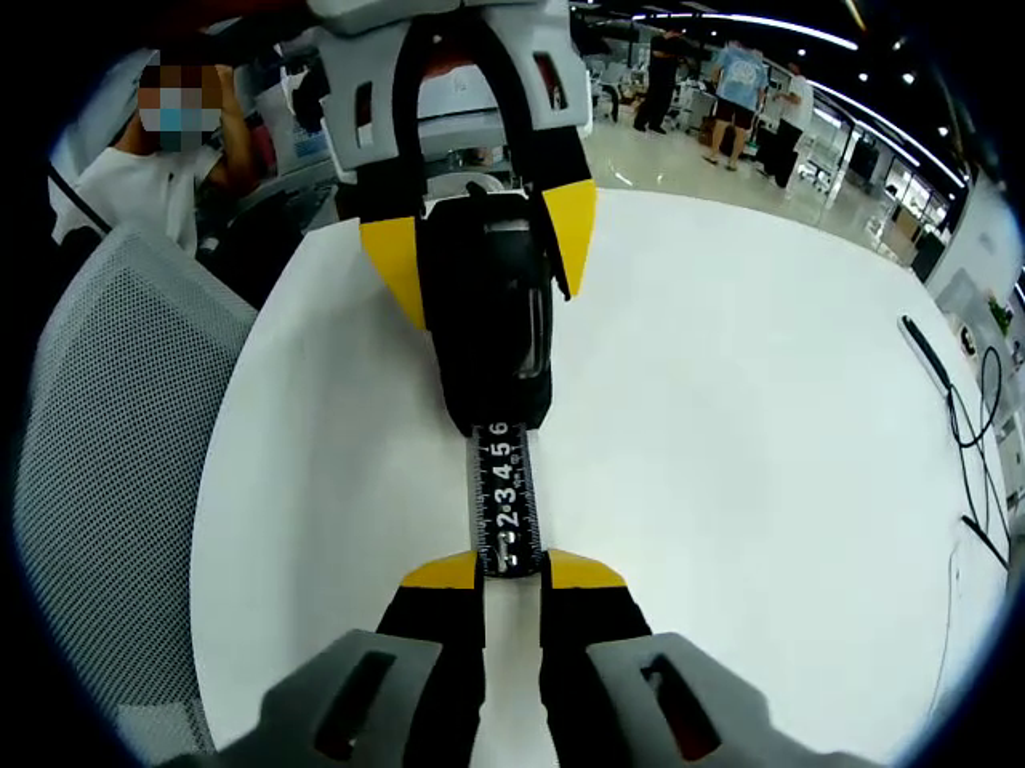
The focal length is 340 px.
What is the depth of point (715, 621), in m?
0.105
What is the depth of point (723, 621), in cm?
10.4
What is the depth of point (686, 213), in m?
0.275
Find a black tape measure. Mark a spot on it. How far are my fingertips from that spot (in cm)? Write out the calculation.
Where the fingertips would meet: at (526, 551), depth ≈ 12.5 cm
Black tape measure: at (503, 484), depth ≈ 13.0 cm
Forward = object depth - fingertip depth = 13.0 - 12.5 = 0.5 cm
Right of the fingertips ≈ -0.9 cm
Down from the fingertips ≈ -2.8 cm
Distance = sqrt(forward^2 + right^2 + down^2) = sqrt(0.5^2 + (-0.9)^2 + (-2.8)^2) = 3.0 cm
